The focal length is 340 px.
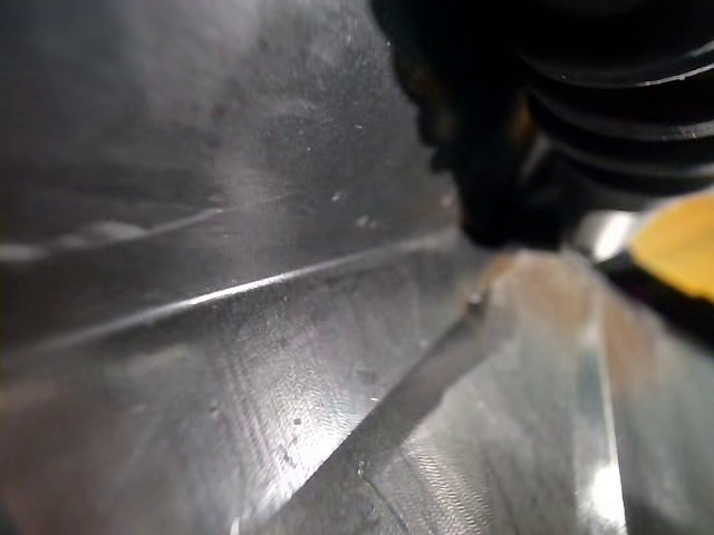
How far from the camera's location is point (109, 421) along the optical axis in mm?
57

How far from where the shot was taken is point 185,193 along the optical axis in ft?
0.229

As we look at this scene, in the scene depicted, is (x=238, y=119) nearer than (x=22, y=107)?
No

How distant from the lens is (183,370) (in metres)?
0.066

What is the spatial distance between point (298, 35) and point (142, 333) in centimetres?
6.0

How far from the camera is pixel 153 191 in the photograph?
6.2 centimetres

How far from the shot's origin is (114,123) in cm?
6.3

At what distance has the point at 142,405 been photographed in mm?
61

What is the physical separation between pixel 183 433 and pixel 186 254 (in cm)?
3.4

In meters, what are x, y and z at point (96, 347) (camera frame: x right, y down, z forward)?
(-0.049, 0.012, 0.061)

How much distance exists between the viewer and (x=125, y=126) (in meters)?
0.073

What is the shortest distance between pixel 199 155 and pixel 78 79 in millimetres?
37

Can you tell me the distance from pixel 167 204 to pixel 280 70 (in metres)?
0.031

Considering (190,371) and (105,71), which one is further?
(190,371)

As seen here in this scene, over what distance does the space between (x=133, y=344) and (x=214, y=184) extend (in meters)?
0.040

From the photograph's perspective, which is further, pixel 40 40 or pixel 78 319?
pixel 78 319

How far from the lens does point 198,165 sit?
3.12 inches

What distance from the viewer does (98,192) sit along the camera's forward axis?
61 millimetres

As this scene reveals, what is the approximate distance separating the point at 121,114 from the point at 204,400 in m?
0.057

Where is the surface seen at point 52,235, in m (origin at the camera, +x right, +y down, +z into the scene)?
(-0.049, -0.007, 0.052)

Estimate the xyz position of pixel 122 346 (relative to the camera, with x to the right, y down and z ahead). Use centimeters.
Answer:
(-4.6, 1.3, 6.3)
